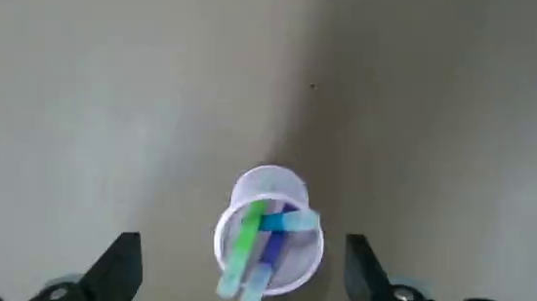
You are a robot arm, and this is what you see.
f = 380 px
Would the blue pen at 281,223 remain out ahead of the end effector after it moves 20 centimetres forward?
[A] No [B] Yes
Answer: A
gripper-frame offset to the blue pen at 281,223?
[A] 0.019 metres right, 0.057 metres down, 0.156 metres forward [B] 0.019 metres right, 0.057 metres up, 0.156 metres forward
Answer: A
